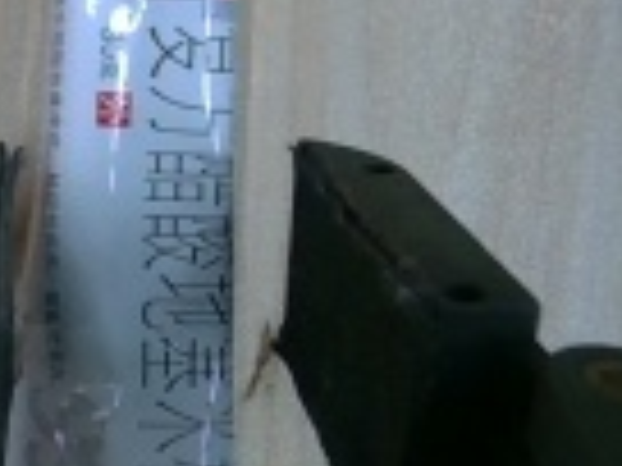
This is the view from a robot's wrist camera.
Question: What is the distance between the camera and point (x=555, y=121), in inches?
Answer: 5.3 inches

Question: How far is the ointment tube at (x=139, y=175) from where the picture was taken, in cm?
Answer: 8.6 centimetres

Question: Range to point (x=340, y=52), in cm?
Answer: 12.8 centimetres

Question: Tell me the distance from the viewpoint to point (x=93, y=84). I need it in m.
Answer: 0.085 metres

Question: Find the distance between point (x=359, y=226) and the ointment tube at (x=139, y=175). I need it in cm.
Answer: 1.9 centimetres

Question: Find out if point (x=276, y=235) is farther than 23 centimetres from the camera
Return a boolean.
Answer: false

